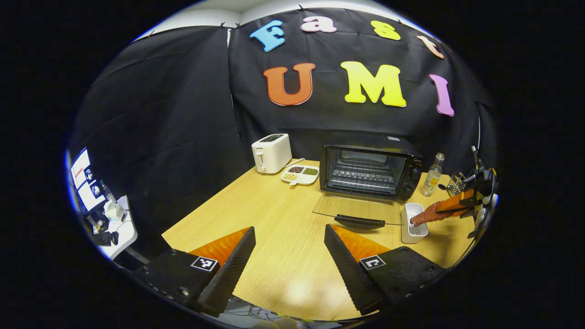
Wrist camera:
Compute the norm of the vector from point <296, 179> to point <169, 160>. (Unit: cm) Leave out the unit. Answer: 72.2
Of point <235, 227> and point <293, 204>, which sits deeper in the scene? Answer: point <293, 204>
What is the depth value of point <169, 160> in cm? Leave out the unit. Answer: 61.7
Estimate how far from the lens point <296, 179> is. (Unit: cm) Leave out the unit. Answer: 56.9
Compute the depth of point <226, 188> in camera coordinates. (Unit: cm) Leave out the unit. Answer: 57.1
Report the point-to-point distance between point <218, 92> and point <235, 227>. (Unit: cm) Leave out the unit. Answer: 81.0
